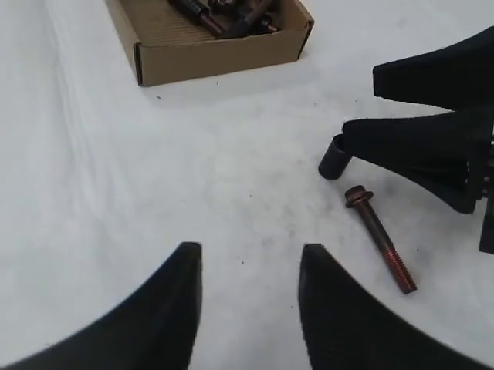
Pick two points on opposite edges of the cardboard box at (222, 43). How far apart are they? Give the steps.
Actual size ≈ 15.1 cm
Edges: (122, 43), (304, 43)
Size in the image = 304 - 122 = 182 px
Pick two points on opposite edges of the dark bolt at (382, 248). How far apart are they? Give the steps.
Actual size ≈ 7.0 cm
Edges: (354, 187), (402, 291)
Size in the image = √((402 - 354)² + (291 - 187)²) = 115 px
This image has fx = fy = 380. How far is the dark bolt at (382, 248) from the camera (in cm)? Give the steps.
Depth = focal length × actual size / size in the image = 380 × 7.0 / 115 = 23.1 cm
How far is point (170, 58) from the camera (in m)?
0.28
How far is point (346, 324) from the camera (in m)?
0.07
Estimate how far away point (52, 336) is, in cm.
19.1
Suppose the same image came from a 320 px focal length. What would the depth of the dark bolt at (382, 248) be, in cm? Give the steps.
Depth = focal length × actual size / size in the image = 320 × 7.0 / 115 = 19.5 cm
